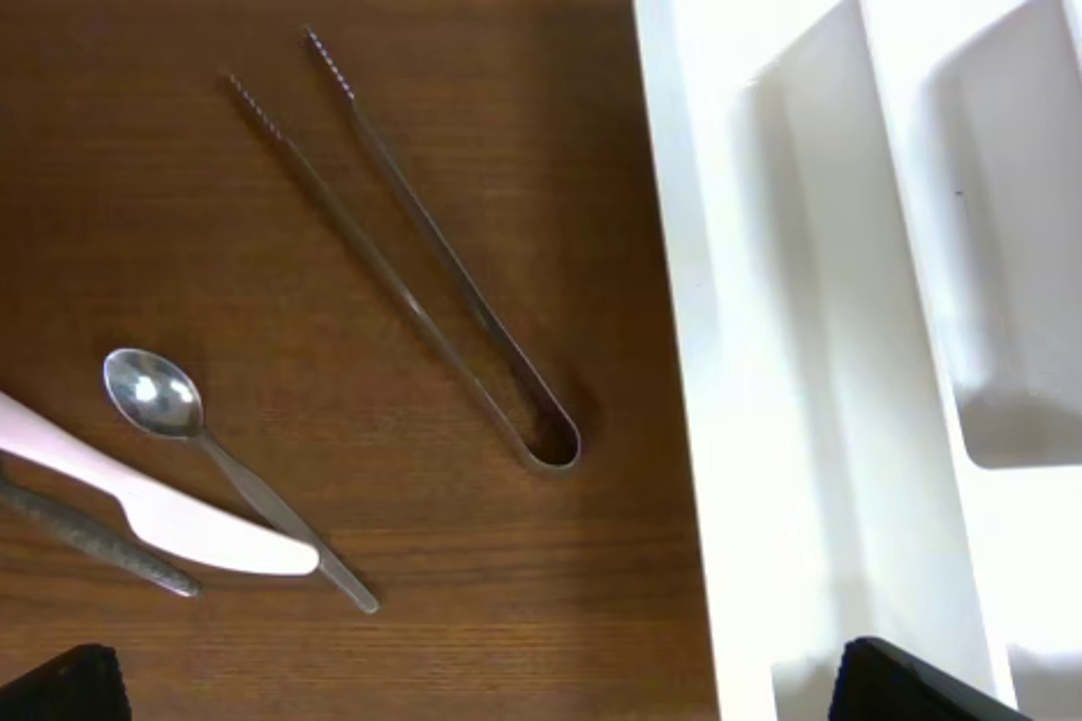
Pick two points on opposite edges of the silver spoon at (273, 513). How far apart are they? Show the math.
Actual size ~ 13.9 cm
Edges: (112, 352), (372, 612)
Size in the image = sqrt((372 - 112)**2 + (612 - 352)**2) = 368 px
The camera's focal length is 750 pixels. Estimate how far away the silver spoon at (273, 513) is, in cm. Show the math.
Distance = focal length * actual size / size in the image = 750 * 13.9 / 368 = 28.3 cm
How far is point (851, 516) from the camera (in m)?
0.296
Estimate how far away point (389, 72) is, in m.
0.337
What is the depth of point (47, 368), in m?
0.302
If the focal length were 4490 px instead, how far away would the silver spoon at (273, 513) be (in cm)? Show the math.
Distance = focal length * actual size / size in the image = 4490 * 13.9 / 368 = 169.6 cm
